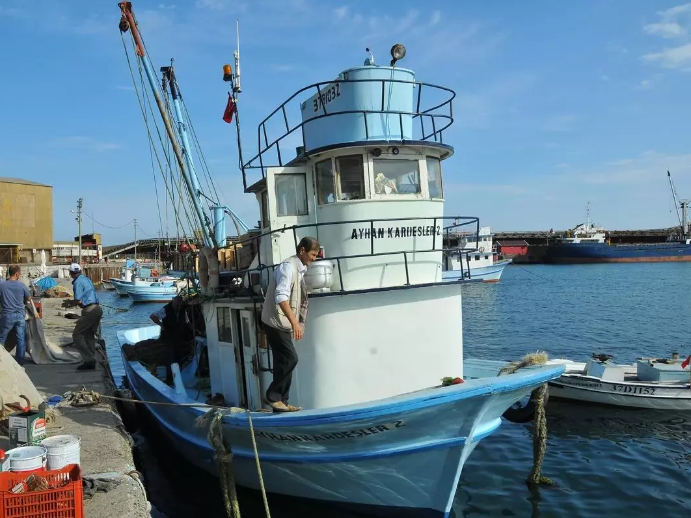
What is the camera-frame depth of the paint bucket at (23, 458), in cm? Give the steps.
Edges: (8, 460), (46, 455)
Actual span across the line of sight ≈ 33.1 cm
Apparent span = √((46 - 8)² + (460 - 455)²) = 38 px
Focal length ≈ 560 px
Distance from the camera = focal length · actual span / apparent span = 560 · 33.1 / 38 = 487.8 cm
